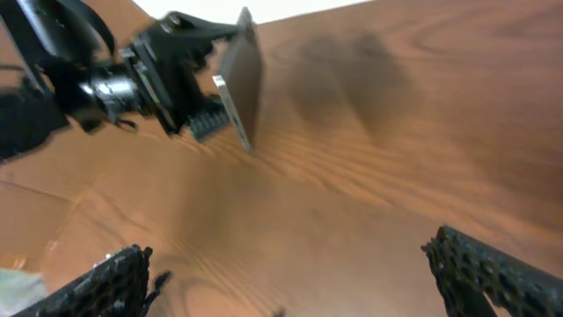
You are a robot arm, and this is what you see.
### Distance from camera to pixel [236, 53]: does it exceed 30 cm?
No.

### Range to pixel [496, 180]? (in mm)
Approximately 275 mm.

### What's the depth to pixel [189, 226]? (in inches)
Approximately 19.7 in.

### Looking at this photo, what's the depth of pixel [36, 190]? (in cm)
Approximately 77.4 cm.

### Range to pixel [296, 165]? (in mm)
Approximately 424 mm.

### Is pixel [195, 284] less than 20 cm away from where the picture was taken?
No.

